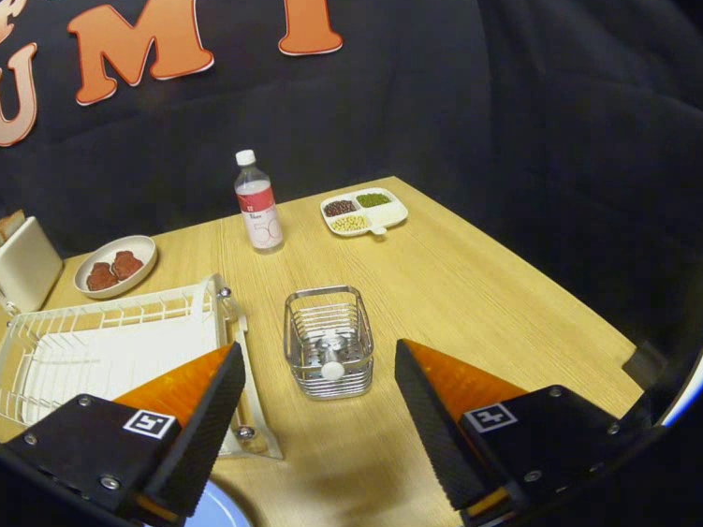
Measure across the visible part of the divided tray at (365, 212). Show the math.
Real size ≈ 14.6 cm
Opposite edges: (325, 221), (404, 205)
Apparent size = √((404 - 325)² + (221 - 205)²) = 81 px
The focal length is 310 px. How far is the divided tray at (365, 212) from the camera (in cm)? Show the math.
Depth = focal length · real size / apparent size = 310 · 14.6 / 81 = 55.9 cm
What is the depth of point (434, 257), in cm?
41.9
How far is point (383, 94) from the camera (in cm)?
68.9
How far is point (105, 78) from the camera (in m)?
0.497
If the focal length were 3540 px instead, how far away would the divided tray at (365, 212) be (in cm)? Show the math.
Depth = focal length · real size / apparent size = 3540 · 14.6 / 81 = 638.1 cm
